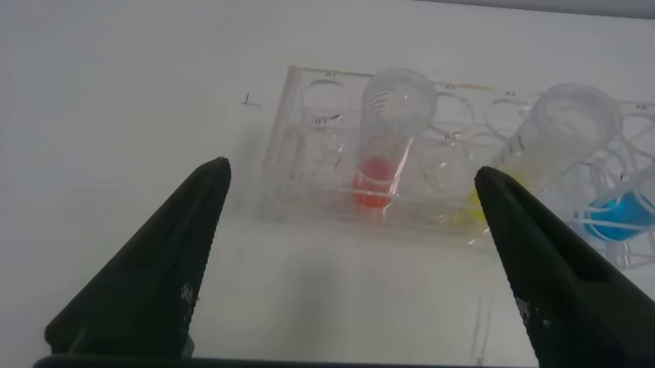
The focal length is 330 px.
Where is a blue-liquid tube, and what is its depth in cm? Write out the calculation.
Pixel: (619, 215)
Opposite edges: (614, 188), (641, 232)
Size in pixels = sqrt((641 - 614)**2 + (232 - 188)**2) = 52 px
Actual size ~ 3.0 cm
Depth = focal length * actual size / size in pixels = 330 * 3.0 / 52 = 19.0 cm
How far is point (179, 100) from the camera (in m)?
0.295
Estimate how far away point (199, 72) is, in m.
0.309
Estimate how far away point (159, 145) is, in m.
0.275
